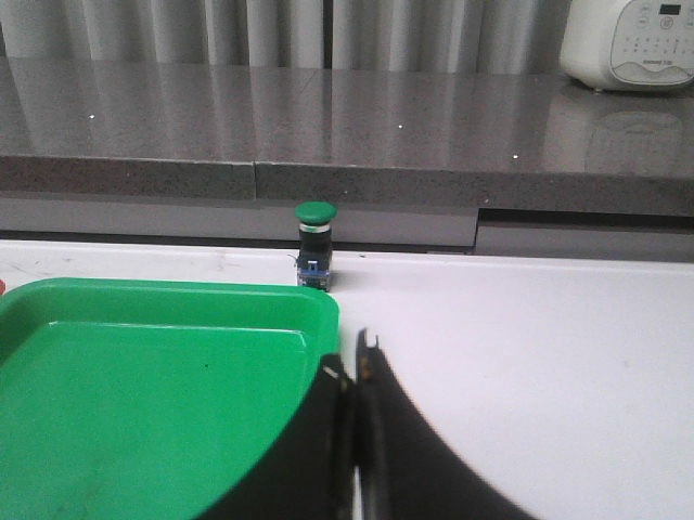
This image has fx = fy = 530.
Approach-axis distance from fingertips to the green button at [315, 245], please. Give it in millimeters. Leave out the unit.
342
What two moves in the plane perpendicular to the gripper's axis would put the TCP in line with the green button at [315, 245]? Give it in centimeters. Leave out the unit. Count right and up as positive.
[-3.1, -9.2]
